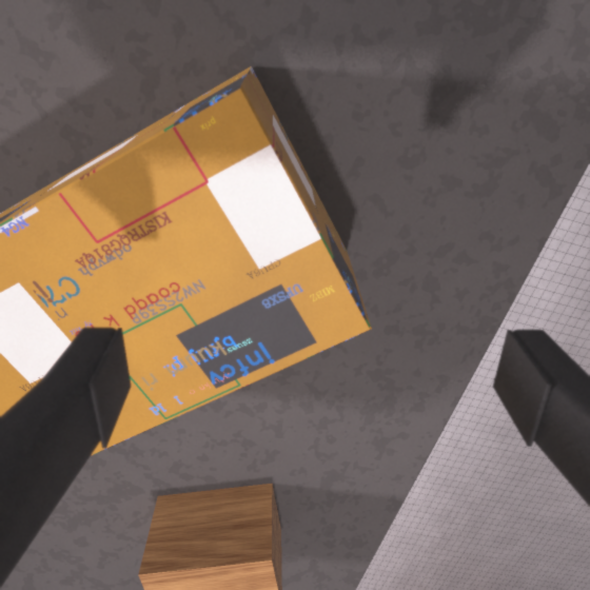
(1) Current distance from fingertips to the box near column 179, row 260 (inches)? Number only.
Solution: 2.9
(2) Current distance from fingertips to the block near column 214, row 542 (inches)? Number only.
Solution: 9.1
(3) Current distance from fingertips to the point at column 217, row 71 (inches)? Number only.
Solution: 6.1
(4) Current distance from fingertips to the point at column 129, row 514 (inches)? Number only.
Solution: 11.4
(5) Current distance from fingertips to the point at column 59, row 562 (inches)? Number only.
Solution: 13.9
